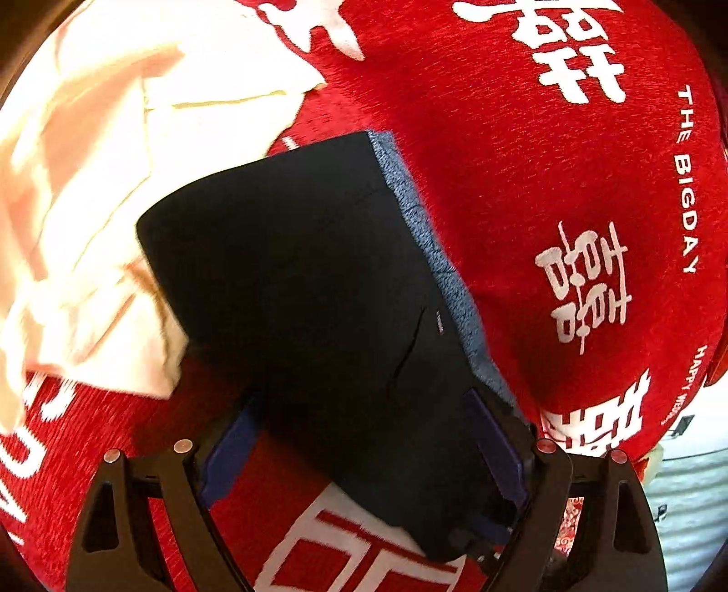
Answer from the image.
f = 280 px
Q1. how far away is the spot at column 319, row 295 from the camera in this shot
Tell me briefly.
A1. Depth: 13.6 centimetres.

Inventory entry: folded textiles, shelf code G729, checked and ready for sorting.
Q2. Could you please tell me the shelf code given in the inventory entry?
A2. The shelf code is G729.

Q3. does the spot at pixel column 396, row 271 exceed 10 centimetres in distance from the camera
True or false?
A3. true

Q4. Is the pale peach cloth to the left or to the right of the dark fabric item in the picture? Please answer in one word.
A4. Left

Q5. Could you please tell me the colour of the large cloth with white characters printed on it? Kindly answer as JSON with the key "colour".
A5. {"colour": "red"}

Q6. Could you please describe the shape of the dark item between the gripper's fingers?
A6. It is roughly a long rectangle with a slightly curved edge.

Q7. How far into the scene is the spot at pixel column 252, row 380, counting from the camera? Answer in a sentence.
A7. I'd say 11.1 centimetres.

